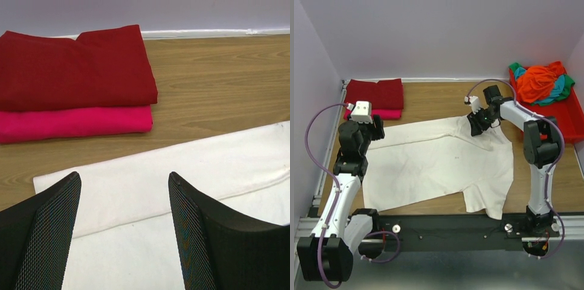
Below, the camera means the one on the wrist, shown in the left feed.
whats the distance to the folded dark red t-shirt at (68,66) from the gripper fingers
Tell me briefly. Something like 32.7 centimeters.
